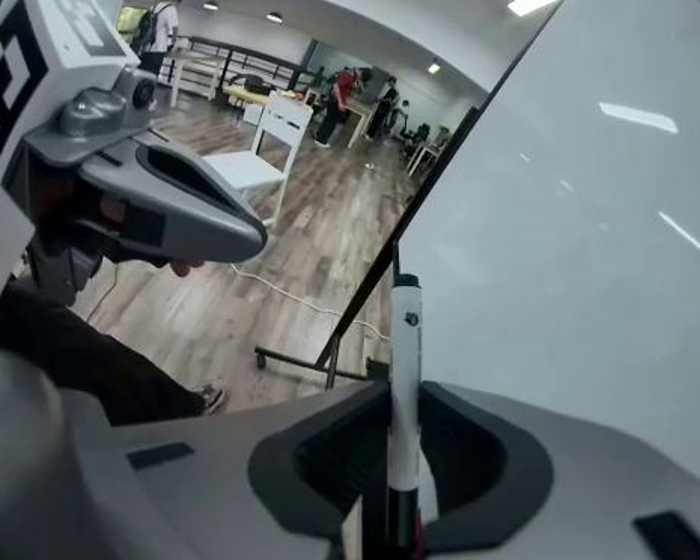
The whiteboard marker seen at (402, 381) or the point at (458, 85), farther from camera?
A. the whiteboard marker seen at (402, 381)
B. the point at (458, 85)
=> B
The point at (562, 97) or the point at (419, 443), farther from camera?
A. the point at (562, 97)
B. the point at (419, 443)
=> A
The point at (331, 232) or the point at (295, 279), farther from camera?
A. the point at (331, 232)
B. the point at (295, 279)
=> A
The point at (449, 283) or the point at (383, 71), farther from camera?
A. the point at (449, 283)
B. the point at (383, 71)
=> B
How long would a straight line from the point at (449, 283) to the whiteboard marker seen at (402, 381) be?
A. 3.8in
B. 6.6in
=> B
